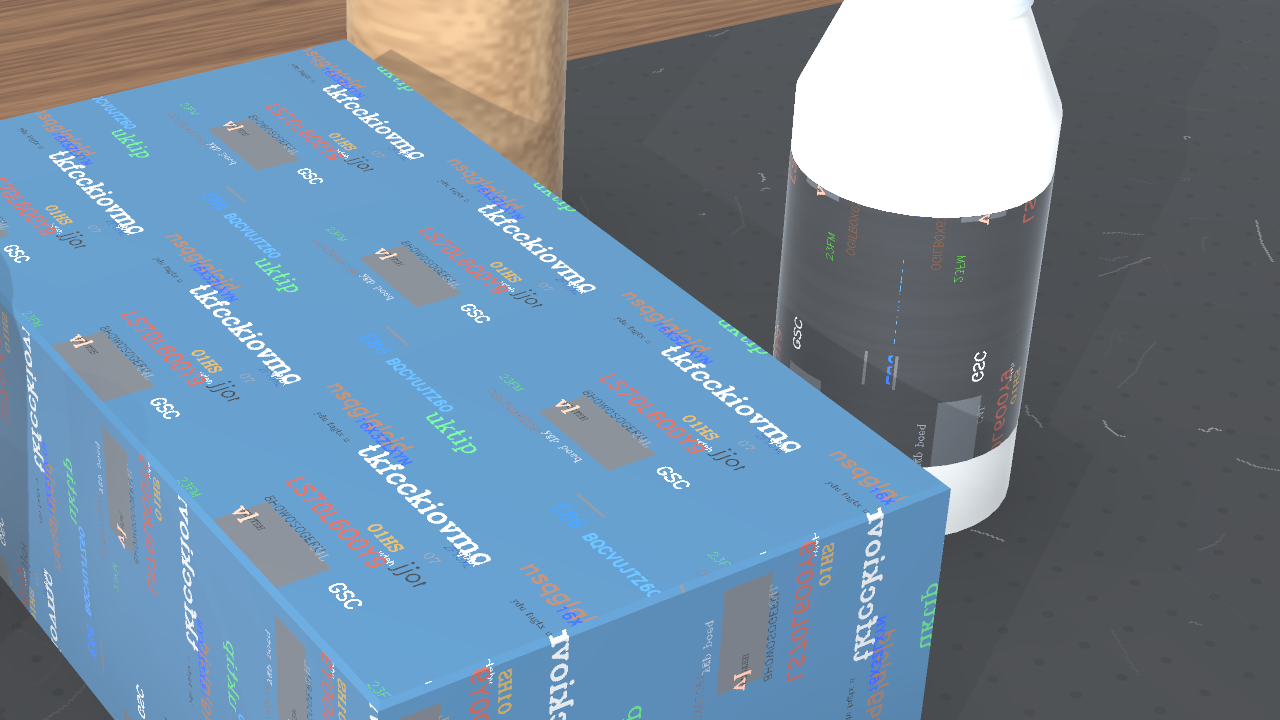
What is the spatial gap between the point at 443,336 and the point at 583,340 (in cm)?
2.1

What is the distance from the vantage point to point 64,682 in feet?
1.320

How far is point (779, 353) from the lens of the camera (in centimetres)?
44.6

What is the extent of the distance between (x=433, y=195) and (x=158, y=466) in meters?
0.086

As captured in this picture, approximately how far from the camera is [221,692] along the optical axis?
35.1 cm

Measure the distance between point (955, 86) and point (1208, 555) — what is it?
3.92 inches

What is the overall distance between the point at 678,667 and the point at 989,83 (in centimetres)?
12.0

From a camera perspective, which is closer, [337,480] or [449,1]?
[337,480]

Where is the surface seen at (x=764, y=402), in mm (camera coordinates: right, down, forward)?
(18, 6, 369)

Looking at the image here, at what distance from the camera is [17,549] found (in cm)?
41.2

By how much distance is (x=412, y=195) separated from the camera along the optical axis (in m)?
0.418

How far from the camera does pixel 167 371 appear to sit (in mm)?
369

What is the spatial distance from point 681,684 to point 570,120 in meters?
0.258

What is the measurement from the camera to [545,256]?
402 mm

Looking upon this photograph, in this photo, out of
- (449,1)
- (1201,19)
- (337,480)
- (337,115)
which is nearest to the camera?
(337,480)

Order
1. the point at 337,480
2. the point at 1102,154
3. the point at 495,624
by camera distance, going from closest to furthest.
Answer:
the point at 495,624 < the point at 337,480 < the point at 1102,154

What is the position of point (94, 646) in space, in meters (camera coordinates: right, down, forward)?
(-0.083, 0.044, 0.392)

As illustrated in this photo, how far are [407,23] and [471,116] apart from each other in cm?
2.2

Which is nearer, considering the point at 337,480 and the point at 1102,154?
the point at 337,480

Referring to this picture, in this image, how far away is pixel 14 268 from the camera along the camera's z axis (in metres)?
0.392

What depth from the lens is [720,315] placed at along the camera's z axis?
50.7 centimetres

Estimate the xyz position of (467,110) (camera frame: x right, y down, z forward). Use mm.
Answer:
(-33, -48, 493)

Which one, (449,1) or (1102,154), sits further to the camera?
(1102,154)
